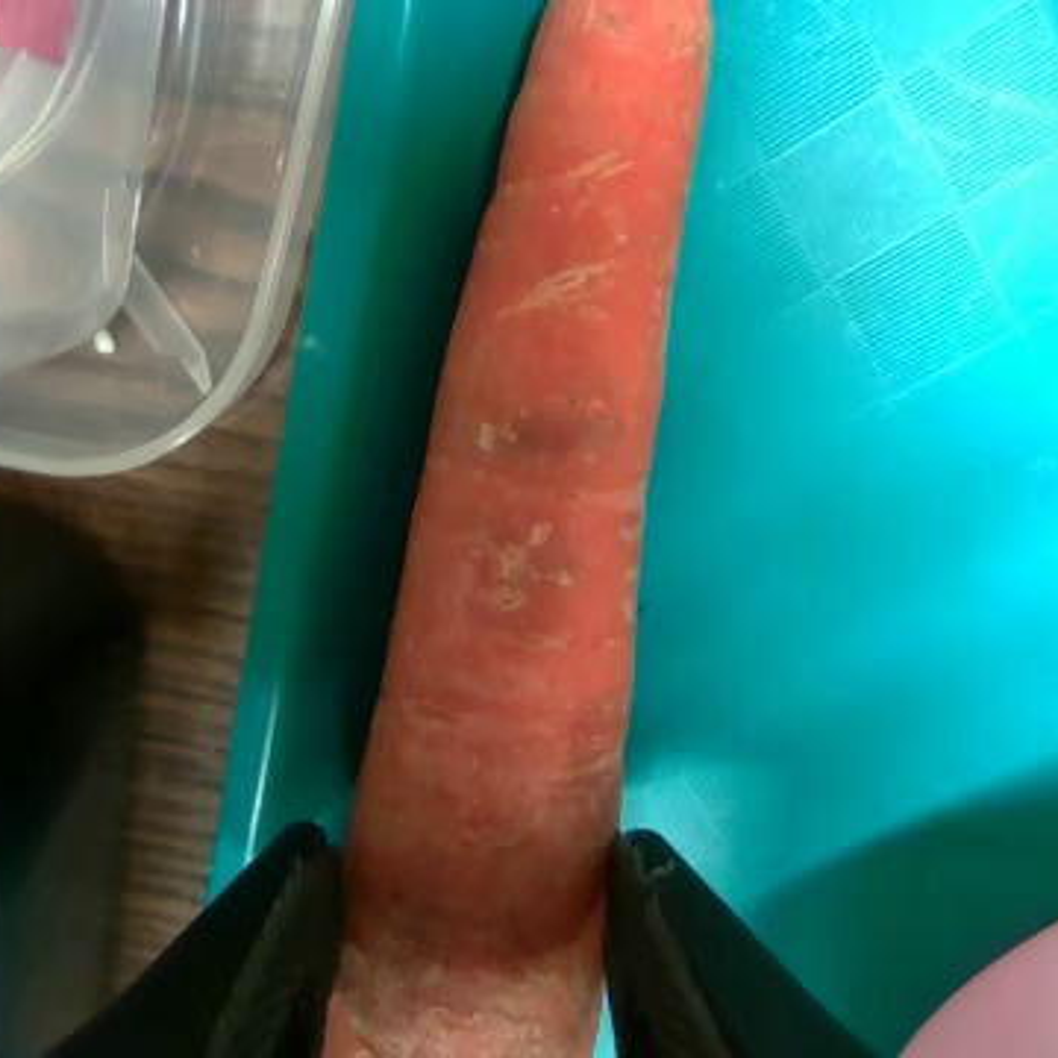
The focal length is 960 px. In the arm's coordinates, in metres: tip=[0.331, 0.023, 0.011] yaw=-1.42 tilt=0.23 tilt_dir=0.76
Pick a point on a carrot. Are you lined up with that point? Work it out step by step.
Carrot: at (489, 794)
Spot straight below the gripper: (466, 869)
Error right in the image ≈ 0.003 m
Error up in the image ≈ 0.015 m
Image right, in the arm's axes = (cos(yaw), sin(yaw)) = (cos(-1.42), sin(-1.42)) = (0.150, -0.989)
Image up, in the arm's axes = (-sin(yaw), cos(yaw)) = (0.989, 0.150)
Move = error right * image right + error up * image up = 0.003 * (0.150, -0.989) + 0.015 * (0.989, 0.150) = (0.015, -0.001) m
New position = tip + move = (0.331, 0.023) + (0.015, -0.001) = (0.346, 0.022) m
Length of the move = sqrt(0.015^2 + (-0.001)^2) = 0.015 m
Lined up (within 0.02 m)? 0.015 < 0.02, so yes
